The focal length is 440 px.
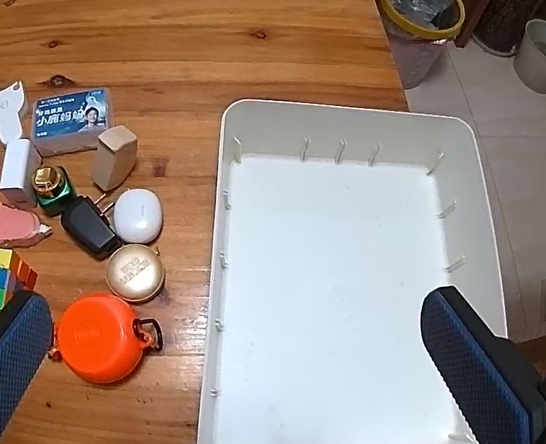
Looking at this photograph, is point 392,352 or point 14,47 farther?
point 14,47

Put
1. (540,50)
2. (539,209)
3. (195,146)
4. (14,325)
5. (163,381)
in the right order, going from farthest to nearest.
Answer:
(540,50)
(539,209)
(195,146)
(163,381)
(14,325)

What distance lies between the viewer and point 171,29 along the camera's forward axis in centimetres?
51.2

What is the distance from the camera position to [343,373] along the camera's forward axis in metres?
0.381

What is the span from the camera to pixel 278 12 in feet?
1.778

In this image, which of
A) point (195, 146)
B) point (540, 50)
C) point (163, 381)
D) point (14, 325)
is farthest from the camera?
point (540, 50)

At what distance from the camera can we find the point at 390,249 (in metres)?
0.430

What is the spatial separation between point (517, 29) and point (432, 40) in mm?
556

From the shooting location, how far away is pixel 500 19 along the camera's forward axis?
4.376 ft

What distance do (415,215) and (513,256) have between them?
3.031ft

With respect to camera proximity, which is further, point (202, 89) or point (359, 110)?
point (202, 89)

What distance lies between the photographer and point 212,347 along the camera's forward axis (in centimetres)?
33.3

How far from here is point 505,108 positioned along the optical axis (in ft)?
4.533

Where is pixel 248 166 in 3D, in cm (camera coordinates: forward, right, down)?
(44.7, -2.5, -5.6)

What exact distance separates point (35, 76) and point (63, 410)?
383 millimetres

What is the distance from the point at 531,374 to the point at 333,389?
32.0 cm

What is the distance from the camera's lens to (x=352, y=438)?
358mm

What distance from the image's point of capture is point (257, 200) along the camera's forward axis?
434 millimetres

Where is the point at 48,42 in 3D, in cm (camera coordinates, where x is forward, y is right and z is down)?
(48.6, -28.9, -22.6)

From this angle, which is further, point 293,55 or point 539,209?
point 539,209

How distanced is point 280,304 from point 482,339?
315 mm

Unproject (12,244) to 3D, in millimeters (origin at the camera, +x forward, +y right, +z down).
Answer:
(381, -252, 29)

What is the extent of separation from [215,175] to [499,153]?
1.185m
